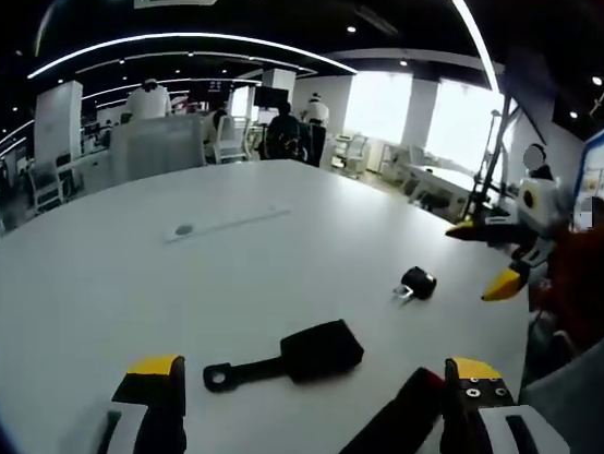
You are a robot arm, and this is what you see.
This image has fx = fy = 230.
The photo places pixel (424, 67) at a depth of 133.5 inches.
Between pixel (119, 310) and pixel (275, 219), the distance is 14.7 inches.
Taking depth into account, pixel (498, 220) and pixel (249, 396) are 15.1 inches apart.
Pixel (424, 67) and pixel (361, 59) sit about 62.0 inches from each other.
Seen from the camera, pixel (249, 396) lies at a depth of 6.8 inches.
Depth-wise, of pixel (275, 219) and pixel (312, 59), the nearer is pixel (275, 219).
